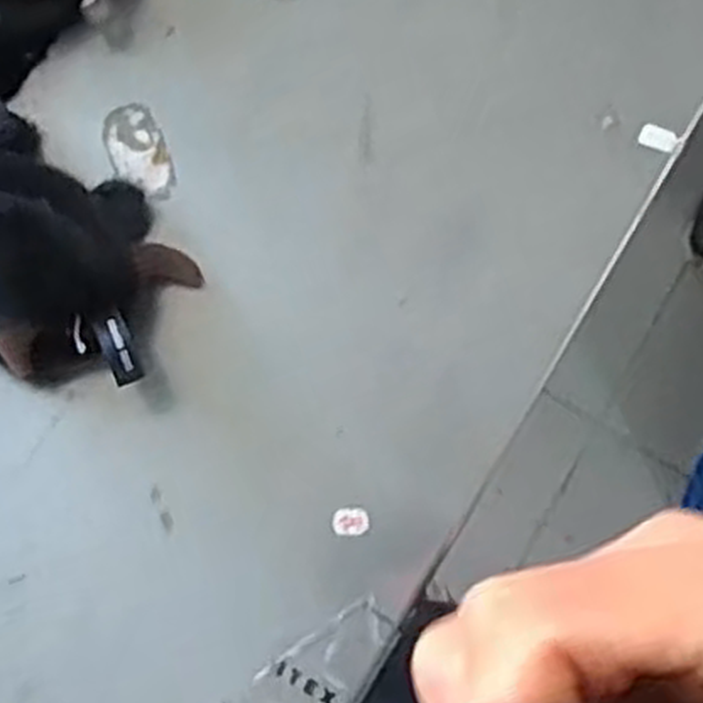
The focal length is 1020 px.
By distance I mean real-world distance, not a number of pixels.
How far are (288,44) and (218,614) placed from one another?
8.70 inches

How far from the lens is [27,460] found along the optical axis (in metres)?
0.369

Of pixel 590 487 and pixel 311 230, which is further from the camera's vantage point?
pixel 590 487

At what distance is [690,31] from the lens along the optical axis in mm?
405

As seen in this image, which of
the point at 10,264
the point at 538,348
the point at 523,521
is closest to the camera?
the point at 10,264

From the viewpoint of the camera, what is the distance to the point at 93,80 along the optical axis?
1.322 feet

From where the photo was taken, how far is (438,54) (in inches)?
15.98

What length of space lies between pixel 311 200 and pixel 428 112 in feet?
0.193

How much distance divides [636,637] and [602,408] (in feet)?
3.083

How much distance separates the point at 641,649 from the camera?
6.46 inches

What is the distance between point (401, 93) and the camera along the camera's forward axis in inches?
15.88

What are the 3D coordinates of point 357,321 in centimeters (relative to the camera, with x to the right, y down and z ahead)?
(0.2, -1.2, 38.6)

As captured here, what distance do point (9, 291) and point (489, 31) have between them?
0.705ft

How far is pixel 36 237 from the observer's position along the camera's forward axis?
339 mm

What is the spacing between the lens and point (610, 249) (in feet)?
1.277

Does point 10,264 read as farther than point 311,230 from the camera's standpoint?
No

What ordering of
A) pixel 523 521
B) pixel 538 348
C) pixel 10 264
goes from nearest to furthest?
pixel 10 264 < pixel 538 348 < pixel 523 521

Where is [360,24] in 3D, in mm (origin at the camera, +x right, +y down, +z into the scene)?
(4, -134, 408)

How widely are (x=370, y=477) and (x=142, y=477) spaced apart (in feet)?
0.269

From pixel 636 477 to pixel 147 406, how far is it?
0.789 meters

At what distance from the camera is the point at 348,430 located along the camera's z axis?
37.6 cm

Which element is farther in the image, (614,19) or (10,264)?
(614,19)

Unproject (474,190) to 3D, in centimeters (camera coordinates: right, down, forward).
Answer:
(4.7, -6.3, 39.6)
